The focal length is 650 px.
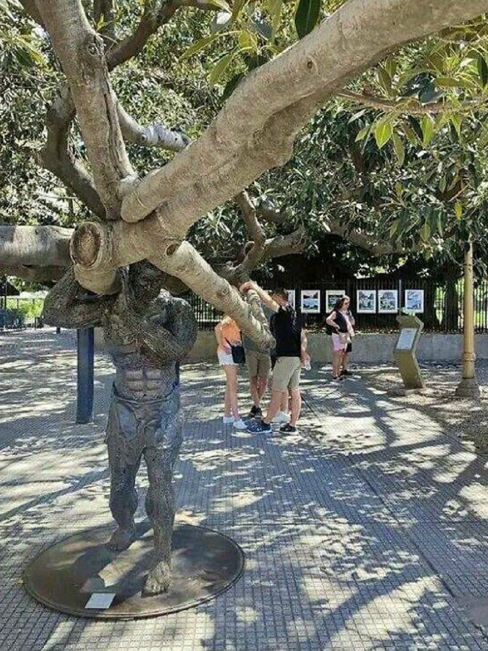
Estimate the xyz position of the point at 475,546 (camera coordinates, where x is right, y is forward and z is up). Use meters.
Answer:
(1.68, 4.70, -1.60)

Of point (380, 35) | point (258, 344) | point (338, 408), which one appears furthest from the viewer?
point (338, 408)

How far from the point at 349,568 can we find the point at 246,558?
72 centimetres

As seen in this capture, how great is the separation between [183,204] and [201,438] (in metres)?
5.60

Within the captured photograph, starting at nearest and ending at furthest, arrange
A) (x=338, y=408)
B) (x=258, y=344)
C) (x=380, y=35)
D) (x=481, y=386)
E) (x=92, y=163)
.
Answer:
(x=380, y=35)
(x=92, y=163)
(x=258, y=344)
(x=338, y=408)
(x=481, y=386)

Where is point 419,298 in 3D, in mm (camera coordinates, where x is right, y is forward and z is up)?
(4963, 18156, 776)

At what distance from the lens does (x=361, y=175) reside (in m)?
8.30

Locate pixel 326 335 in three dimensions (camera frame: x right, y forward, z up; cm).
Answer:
(215, 1680, -26)

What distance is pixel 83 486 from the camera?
6188 mm

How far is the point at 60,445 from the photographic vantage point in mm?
7843

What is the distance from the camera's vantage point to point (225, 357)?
8.55 m

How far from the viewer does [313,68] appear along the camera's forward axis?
6.53ft

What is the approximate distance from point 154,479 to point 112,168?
6.51 feet

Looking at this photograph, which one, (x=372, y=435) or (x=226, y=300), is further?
(x=372, y=435)

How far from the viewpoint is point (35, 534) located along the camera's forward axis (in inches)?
198

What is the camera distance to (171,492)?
13.7 feet

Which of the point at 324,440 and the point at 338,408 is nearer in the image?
the point at 324,440

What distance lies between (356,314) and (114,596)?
48.9ft

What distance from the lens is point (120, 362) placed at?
4200 millimetres

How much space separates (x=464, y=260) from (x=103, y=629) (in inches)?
382

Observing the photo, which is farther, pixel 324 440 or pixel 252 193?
pixel 252 193

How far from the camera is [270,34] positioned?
3233 millimetres

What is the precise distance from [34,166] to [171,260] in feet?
25.9
